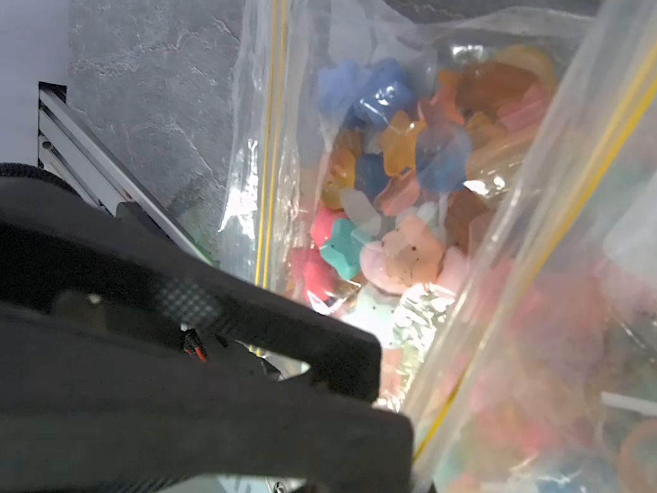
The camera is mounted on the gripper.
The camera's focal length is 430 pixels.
In camera coordinates, the spot at 155,58 has a depth of 31 centimeters.
Measured from the camera, the closer of the spot at 499,473 and the spot at 317,329 is the spot at 317,329.
Along the camera's viewing axis, the spot at 14,266 is 8 centimeters out.
Weighing the spot at 221,72 against the spot at 337,361 for camera distance, the nearer is the spot at 337,361.
Along the camera's viewing axis, the spot at 621,338 is 9 centimeters out.
The direct distance between the spot at 14,266 and the spot at 317,329 works out to 5 centimeters.
Going straight from the spot at 499,473 to the spot at 337,361 covers 7 centimeters.
